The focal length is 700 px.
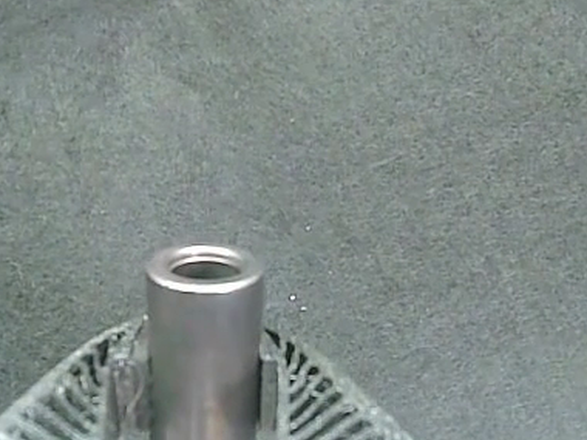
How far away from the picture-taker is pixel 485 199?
0.21 m

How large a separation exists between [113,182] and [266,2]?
0.234 feet

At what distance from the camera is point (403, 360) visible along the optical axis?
0.19 metres

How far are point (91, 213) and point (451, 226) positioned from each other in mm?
101

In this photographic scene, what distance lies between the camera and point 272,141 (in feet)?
0.66

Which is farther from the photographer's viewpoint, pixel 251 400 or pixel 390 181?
pixel 390 181

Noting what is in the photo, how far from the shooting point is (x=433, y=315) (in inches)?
7.76

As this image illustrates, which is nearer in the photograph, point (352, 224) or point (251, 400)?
point (251, 400)

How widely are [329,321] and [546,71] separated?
0.325 ft

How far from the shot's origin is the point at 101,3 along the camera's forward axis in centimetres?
20.3

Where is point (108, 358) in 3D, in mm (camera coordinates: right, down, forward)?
(-30, 23, 112)

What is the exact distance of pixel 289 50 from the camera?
0.21 metres

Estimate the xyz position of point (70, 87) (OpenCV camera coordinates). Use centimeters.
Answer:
(-6.4, -3.8, 19.6)

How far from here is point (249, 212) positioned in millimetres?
196

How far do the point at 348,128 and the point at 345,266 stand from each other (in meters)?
0.04

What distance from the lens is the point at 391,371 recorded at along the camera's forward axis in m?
0.19
